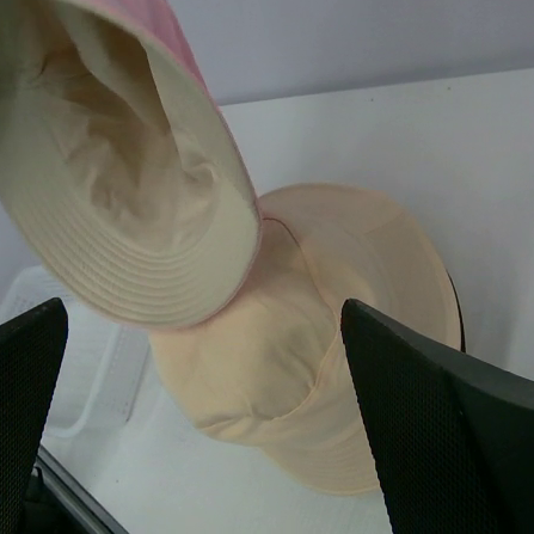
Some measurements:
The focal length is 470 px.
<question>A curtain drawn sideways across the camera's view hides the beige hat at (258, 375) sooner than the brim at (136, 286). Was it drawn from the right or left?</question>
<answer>right</answer>
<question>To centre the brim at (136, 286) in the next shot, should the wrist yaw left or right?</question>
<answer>left</answer>
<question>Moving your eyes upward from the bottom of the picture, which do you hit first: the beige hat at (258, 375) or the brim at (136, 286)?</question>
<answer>the beige hat</answer>
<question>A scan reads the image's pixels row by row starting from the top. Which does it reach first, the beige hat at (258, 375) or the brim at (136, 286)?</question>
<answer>the brim</answer>
